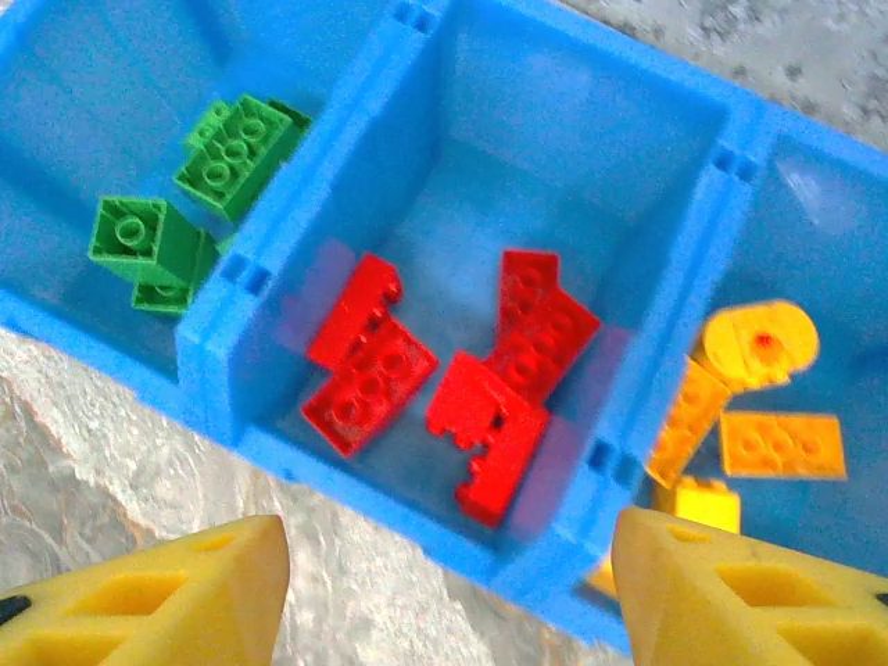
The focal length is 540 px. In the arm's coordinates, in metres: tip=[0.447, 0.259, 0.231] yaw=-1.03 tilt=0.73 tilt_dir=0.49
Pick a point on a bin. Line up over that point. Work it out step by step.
Bin: pixel (222, 312)
Going straight down, the gripper lands at: (435, 510)
Offset right in the image ≈ -0.079 m
Offset up in the image ≈ 0.072 m
Image right, in the arm's axes = (cos(yaw), sin(yaw)) = (cos(-1.03), sin(-1.03)) = (0.515, -0.857)
Image up, in the arm's axes = (-sin(yaw), cos(yaw)) = (0.857, 0.515)
Move = offset right * image right + offset up * image up = -0.079 * (0.515, -0.857) + 0.072 * (0.857, 0.515) = (0.021, 0.105) m
New position = tip + move = (0.447, 0.259) + (0.021, 0.105) = (0.468, 0.364) m
Distance to move = sqrt(0.021^2 + 0.105^2) = 0.107 m
Lined up before the move (within 0.02 m)? 0.107 >= 0.02, so no
